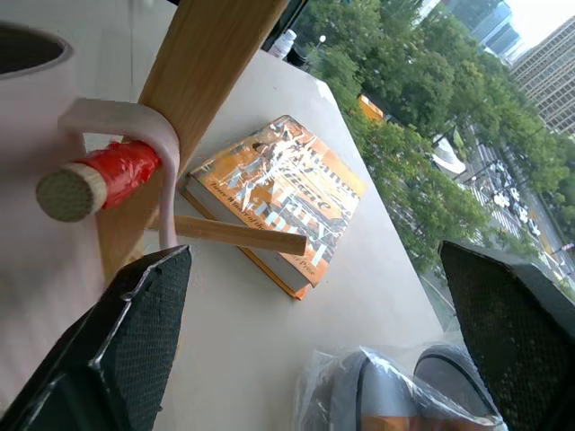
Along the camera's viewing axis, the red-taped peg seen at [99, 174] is 9 cm out.
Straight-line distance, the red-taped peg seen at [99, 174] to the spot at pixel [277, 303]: 23 cm.
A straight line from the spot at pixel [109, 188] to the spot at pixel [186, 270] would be 3 cm long.
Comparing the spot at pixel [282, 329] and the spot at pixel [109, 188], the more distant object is the spot at pixel [282, 329].
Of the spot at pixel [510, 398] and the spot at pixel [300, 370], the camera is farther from the spot at pixel [300, 370].
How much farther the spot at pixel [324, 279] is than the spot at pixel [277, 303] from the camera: 6 cm.
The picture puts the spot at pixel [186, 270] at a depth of 10 cm.
